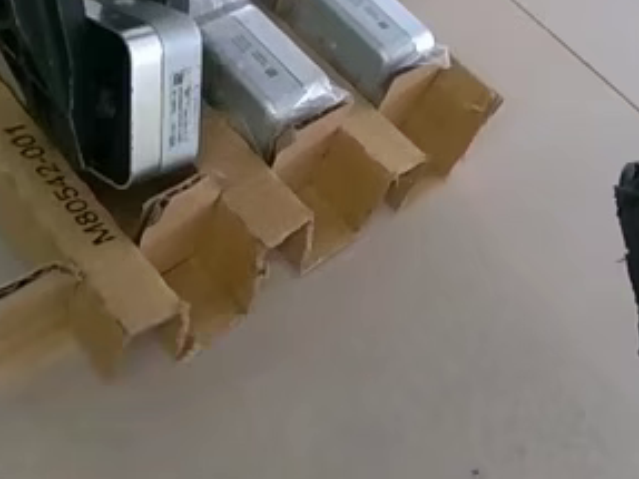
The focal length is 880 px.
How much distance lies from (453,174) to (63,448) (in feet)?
0.512

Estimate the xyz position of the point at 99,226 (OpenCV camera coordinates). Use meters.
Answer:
(-0.054, -0.003, 0.213)

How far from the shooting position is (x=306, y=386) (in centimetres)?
24.5

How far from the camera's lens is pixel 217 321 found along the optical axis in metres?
0.239

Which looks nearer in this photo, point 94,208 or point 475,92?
point 94,208

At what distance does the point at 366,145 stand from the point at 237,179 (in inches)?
1.55

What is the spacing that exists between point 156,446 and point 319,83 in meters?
0.105

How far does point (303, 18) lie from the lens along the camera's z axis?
0.275 metres

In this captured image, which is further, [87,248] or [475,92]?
[475,92]

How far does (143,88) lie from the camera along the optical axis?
201 mm

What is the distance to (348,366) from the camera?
252 millimetres

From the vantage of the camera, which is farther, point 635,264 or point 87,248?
point 87,248

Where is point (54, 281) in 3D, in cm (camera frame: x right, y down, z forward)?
(-6.2, 1.0, 20.5)

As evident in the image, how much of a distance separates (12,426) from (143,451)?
0.033 metres

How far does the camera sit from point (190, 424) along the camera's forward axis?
0.230 m

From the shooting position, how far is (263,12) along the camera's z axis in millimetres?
281

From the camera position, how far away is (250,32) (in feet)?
0.825

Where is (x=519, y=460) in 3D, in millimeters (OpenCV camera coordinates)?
(52, 58, 252)

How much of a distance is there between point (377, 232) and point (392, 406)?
0.187 feet

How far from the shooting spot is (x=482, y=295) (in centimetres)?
27.9

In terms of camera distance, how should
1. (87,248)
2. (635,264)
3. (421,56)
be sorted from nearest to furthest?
(635,264) < (87,248) < (421,56)

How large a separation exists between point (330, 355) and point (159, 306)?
0.061 meters

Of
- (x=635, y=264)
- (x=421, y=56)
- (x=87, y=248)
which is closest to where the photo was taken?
(x=635, y=264)
